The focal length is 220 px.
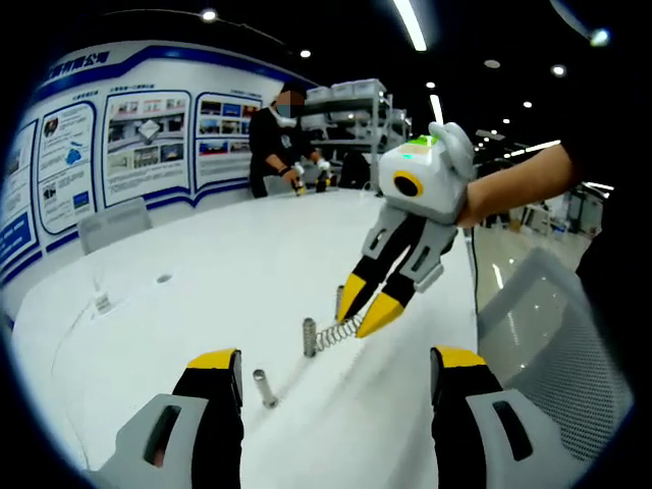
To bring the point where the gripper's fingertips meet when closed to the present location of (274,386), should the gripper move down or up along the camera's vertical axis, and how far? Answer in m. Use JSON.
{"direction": "down", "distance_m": 0.096}

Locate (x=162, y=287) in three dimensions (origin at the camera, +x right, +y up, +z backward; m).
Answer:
(-0.362, -0.081, -0.349)

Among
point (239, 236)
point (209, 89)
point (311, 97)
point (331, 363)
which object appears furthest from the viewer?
point (311, 97)

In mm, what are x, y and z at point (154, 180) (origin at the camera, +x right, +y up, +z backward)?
(-1656, 640, -1418)

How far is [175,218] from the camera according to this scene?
1735 millimetres

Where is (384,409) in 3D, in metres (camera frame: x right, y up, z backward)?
(0.054, -0.168, -0.179)

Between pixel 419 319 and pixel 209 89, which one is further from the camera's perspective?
pixel 209 89

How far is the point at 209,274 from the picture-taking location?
419 millimetres

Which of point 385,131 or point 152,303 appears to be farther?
point 385,131

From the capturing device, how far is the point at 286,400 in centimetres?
18.7

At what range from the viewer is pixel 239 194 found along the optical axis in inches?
93.69

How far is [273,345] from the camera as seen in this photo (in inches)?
10.29

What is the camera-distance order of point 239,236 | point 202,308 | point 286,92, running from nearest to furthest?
point 202,308, point 239,236, point 286,92

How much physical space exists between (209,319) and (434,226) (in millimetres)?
338

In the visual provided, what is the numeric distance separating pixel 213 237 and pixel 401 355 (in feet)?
2.09

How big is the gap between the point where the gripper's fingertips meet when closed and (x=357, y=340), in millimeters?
178

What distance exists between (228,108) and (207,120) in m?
0.32

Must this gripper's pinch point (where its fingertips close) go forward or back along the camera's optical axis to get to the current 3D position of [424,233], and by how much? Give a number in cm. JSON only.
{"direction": "forward", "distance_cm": 7.1}

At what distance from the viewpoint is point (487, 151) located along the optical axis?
4361 millimetres

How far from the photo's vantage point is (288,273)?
17.49 inches

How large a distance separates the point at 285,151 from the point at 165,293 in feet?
4.42

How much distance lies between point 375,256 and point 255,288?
10.66 inches

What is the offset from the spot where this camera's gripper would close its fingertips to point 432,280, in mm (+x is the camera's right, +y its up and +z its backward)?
(84, 31, -60)

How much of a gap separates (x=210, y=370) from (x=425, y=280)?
0.17 m

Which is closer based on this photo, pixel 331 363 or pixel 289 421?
pixel 289 421

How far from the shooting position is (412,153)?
15.0 cm

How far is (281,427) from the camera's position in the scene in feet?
0.51
